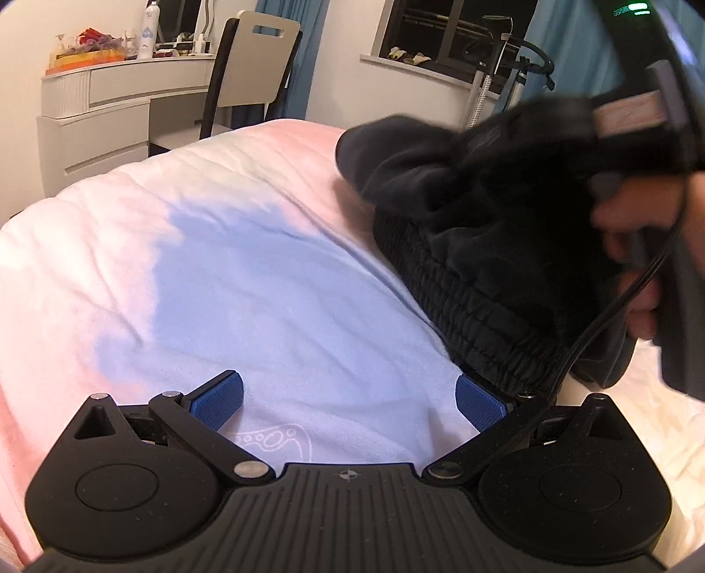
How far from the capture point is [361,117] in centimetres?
153.1

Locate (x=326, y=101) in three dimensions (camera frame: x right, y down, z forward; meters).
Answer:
(-0.127, -1.057, 1.562)

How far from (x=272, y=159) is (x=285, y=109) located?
146.7cm

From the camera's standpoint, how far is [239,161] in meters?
0.368

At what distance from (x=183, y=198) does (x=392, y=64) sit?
151.4cm

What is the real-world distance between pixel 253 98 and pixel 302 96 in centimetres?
70.2

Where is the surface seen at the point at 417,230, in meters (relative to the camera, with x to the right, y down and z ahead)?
(0.051, -0.049, 0.241)

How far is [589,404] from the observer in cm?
7.5

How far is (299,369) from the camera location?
184mm

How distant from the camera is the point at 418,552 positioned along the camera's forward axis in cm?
4.1

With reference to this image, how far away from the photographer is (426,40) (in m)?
1.265

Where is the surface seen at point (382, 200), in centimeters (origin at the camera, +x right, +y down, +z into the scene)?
(2.5, -7.2, 24.2)

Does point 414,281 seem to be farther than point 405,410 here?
Yes

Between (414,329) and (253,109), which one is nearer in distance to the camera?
(414,329)

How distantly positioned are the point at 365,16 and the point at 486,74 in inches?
31.78

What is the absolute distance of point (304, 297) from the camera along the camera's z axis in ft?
0.761

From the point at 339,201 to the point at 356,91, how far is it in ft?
4.832

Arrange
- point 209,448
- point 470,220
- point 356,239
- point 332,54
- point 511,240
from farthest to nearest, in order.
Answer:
point 332,54 → point 356,239 → point 470,220 → point 511,240 → point 209,448

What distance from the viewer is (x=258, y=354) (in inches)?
7.12

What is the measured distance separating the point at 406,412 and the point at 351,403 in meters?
0.034

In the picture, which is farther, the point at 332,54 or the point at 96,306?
the point at 332,54

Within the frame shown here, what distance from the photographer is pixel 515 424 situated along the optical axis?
77 millimetres

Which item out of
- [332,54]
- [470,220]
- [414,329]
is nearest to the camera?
[470,220]
